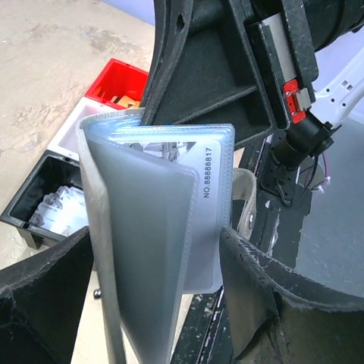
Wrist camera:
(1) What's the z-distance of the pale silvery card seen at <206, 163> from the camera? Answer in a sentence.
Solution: It's roughly 5.2in from the lens.
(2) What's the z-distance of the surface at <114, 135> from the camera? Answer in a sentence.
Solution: It's roughly 5.2in from the lens.
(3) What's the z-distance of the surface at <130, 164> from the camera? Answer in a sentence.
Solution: It's roughly 4.7in from the lens.
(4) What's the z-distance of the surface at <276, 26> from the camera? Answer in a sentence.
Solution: It's roughly 5.0in from the lens.
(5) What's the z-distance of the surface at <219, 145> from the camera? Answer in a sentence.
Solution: It's roughly 5.1in from the lens.
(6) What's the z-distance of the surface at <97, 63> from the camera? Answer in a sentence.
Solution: It's roughly 25.6in from the lens.
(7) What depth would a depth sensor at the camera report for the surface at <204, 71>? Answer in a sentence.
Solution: That's 5.6in.
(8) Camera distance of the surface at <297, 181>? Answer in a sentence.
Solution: The camera is 24.4in from the surface at <297, 181>.
